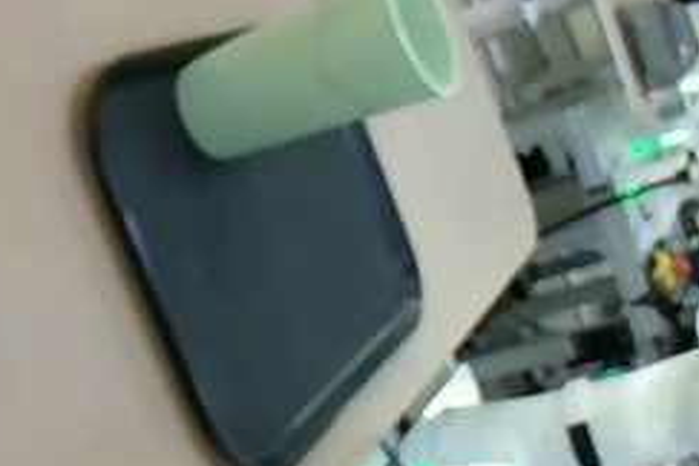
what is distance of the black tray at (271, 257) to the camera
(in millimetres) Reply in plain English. The estimated depth of the black tray at (271, 257) from the camera is 695 mm.
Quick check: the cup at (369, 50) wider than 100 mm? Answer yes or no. No.
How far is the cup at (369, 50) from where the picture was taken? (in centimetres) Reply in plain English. The range from the camera to the cup at (369, 50) is 56.4 cm.
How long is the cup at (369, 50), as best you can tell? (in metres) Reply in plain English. Physically, the cup at (369, 50) is about 0.175 m in length.
